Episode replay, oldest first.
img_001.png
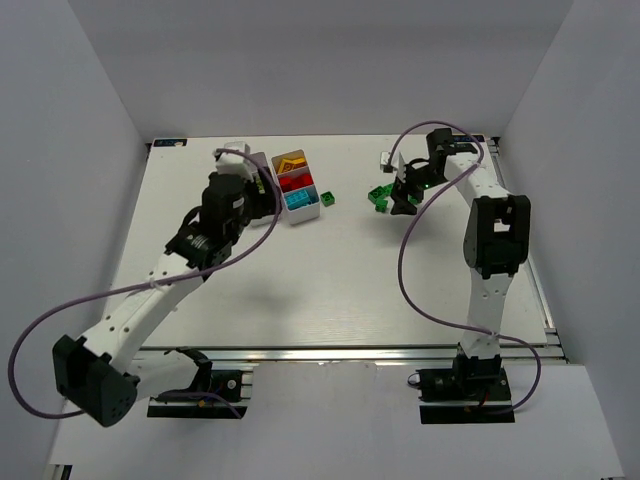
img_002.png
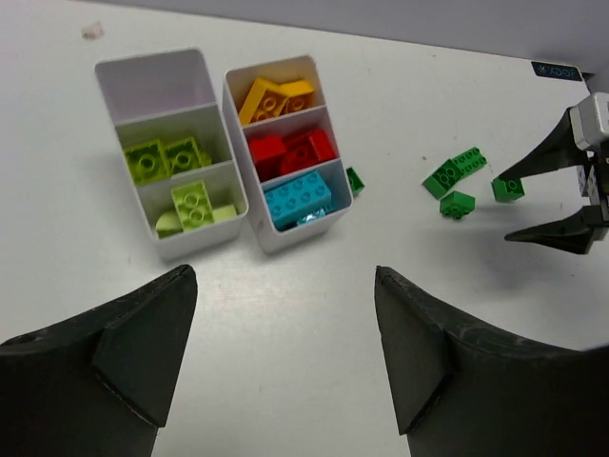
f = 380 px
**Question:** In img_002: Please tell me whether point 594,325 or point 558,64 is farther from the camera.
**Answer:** point 558,64

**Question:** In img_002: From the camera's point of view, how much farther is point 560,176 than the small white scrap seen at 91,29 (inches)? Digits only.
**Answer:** 4.6

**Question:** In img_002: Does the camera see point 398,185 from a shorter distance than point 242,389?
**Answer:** No.

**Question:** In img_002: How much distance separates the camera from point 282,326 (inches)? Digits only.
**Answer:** 15.9

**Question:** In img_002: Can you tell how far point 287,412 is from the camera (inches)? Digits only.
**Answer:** 14.8

